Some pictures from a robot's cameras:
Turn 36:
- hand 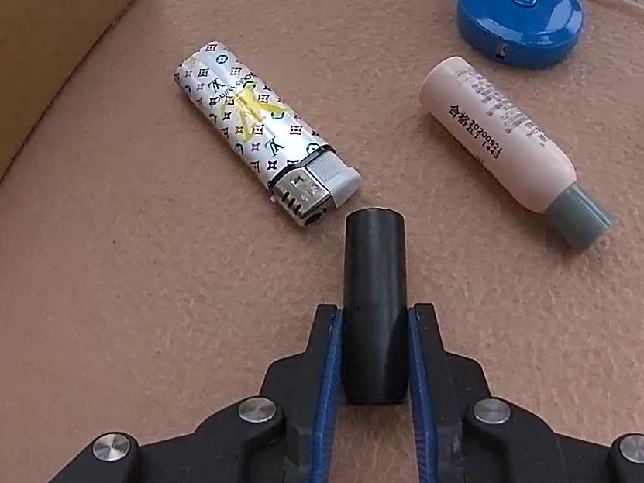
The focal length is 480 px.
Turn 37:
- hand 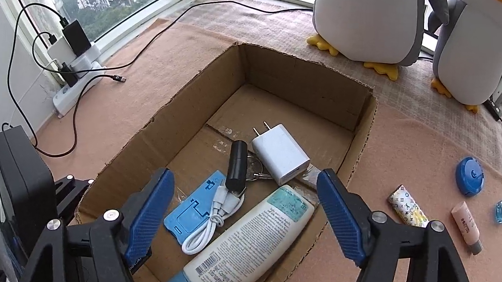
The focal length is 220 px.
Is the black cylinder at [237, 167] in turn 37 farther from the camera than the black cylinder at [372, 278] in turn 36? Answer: yes
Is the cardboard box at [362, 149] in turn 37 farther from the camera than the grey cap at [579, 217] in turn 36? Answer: yes
